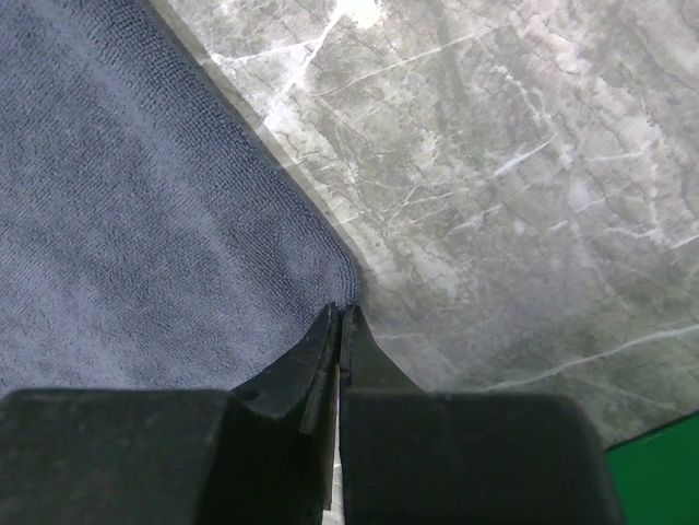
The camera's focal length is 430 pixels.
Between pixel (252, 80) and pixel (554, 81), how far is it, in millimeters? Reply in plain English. As the crow flies, pixel (554, 81) to pixel (252, 80) is 85 mm.
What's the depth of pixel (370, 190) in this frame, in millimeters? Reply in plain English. As far as I can tell, pixel (370, 190) is 134 mm from the camera.
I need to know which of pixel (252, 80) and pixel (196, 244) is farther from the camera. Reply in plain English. Of pixel (252, 80) and pixel (196, 244), the one farther from the camera is pixel (196, 244).
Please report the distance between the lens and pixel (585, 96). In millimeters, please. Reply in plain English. Pixel (585, 96) lies at roughly 117 mm from the camera.
